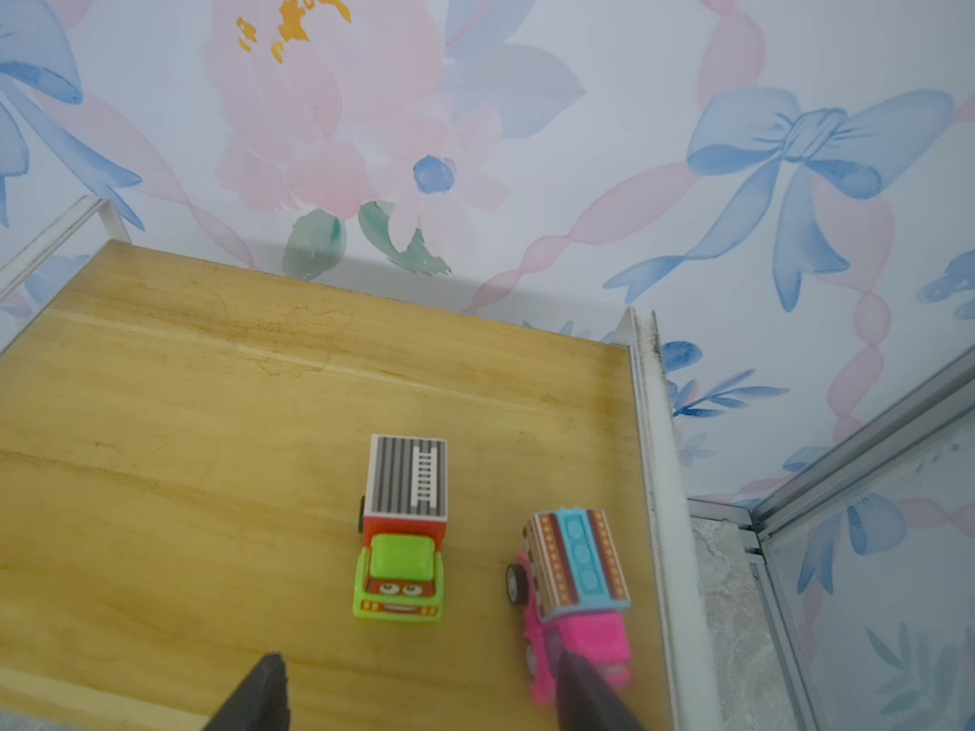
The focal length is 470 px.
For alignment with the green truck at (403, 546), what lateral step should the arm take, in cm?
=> 0.4 centimetres to the left
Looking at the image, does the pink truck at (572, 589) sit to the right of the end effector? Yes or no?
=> Yes
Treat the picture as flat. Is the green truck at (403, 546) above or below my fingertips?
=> Above
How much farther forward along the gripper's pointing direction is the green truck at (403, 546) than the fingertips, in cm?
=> 4.9 centimetres
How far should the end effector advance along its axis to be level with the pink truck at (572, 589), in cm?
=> 3.9 centimetres
